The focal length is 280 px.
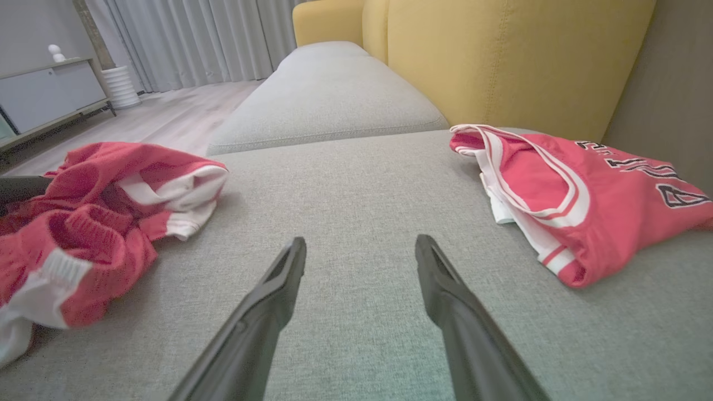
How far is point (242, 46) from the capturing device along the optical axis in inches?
123.97

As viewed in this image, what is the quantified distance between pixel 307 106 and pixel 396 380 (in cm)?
63.6

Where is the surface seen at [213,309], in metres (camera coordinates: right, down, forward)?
(-0.095, 0.058, 0.182)

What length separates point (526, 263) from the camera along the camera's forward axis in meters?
0.198

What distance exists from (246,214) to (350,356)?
166 mm

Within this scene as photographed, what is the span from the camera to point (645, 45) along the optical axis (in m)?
0.471

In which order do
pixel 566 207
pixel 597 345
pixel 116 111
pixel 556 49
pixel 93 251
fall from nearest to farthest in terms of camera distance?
pixel 597 345 < pixel 93 251 < pixel 566 207 < pixel 556 49 < pixel 116 111

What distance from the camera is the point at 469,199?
0.858 ft

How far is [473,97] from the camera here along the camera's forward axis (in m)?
0.569

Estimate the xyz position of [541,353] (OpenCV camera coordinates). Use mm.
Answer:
(104, 73, 151)

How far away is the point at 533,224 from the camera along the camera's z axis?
0.671 feet

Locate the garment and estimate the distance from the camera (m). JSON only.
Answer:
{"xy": [579, 201], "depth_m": 0.206}

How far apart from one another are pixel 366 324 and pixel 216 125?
2.136 metres

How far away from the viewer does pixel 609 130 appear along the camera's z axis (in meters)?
0.575

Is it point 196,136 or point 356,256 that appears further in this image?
point 196,136

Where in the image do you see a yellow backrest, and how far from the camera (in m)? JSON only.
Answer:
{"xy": [501, 56], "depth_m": 0.493}

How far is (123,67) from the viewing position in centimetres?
260.5

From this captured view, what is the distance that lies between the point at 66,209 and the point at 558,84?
0.706 meters

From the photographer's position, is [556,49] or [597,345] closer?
[597,345]
